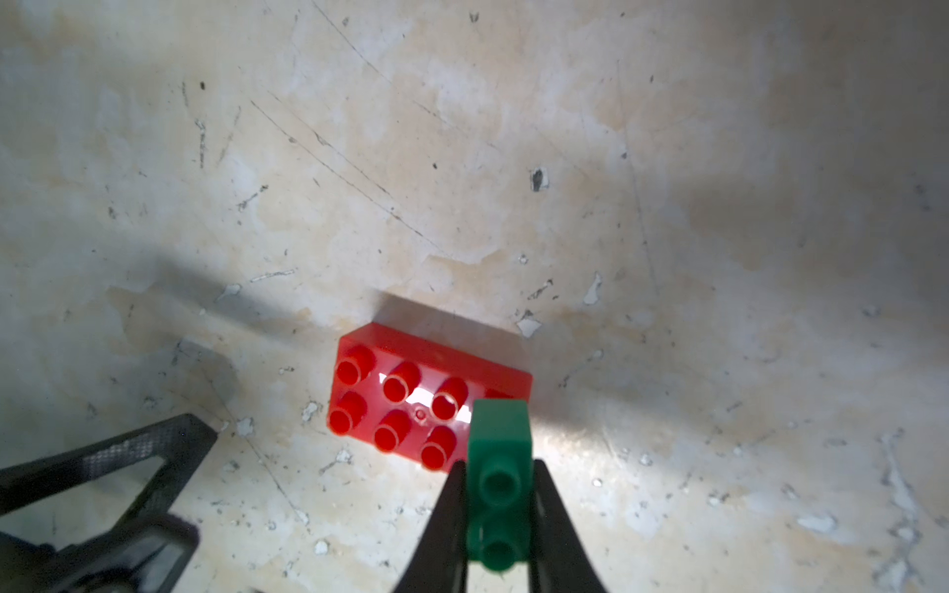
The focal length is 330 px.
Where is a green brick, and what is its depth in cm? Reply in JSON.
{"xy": [498, 439], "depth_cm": 7.6}
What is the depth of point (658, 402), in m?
0.110
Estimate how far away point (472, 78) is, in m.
0.107
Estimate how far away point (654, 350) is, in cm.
10.8
